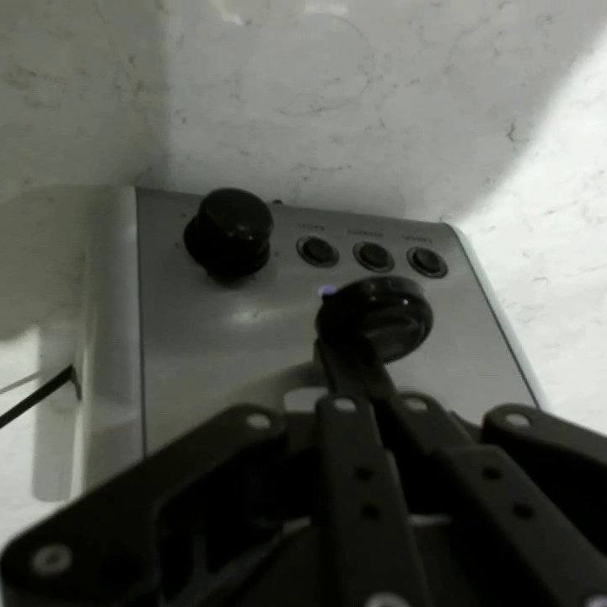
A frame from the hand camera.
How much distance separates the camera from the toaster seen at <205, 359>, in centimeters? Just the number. 18.5
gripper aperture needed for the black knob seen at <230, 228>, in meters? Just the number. 0.028
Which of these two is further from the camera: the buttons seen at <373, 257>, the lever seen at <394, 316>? buttons
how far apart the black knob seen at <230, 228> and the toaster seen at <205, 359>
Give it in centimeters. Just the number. 4.2
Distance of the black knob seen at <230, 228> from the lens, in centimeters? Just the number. 19.4
